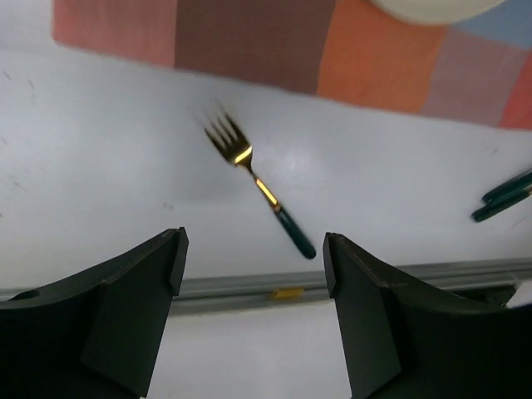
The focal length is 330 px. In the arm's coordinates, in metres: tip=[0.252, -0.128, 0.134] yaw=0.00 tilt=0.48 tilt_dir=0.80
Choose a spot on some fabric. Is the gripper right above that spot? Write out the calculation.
Fabric: pixel (338, 50)
Where the gripper would land: (204, 144)
Error right in the picture ≈ 0.102 m
Error up in the picture ≈ 0.064 m
Picture right, in the arm's axes = (cos(yaw), sin(yaw)) = (cos(0.00), sin(0.00)) = (1.000, 0.000)
Picture up, in the arm's axes = (-sin(yaw), cos(yaw)) = (0.000, 1.000)
Move = error right * picture right + error up * picture up = 0.102 * (1.000, 0.000) + 0.064 * (0.000, 1.000) = (0.102, 0.064) m
Target = tip + move = (0.252, -0.128) + (0.102, 0.064) = (0.354, -0.064) m
Length of the move = sqrt(0.102^2 + 0.064^2) = 0.120 m
Lined up (within 0.02 m)? 0.120 >= 0.02, so no
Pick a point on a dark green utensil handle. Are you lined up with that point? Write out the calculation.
Dark green utensil handle: pixel (303, 244)
Where the gripper would land: (204, 144)
Error right in the picture ≈ 0.090 m
Error up in the picture ≈ -0.119 m
Picture right, in the arm's axes = (cos(yaw), sin(yaw)) = (cos(0.00), sin(0.00)) = (1.000, 0.000)
Picture up, in the arm's axes = (-sin(yaw), cos(yaw)) = (0.000, 1.000)
Move = error right * picture right + error up * picture up = 0.090 * (1.000, 0.000) + (-0.119) * (0.000, 1.000) = (0.090, -0.119) m
Target = tip + move = (0.252, -0.128) + (0.090, -0.119) = (0.342, -0.247) m
Length of the move = sqrt(0.090^2 + (-0.119)^2) = 0.149 m
Lined up (within 0.02 m)? 0.149 >= 0.02, so no
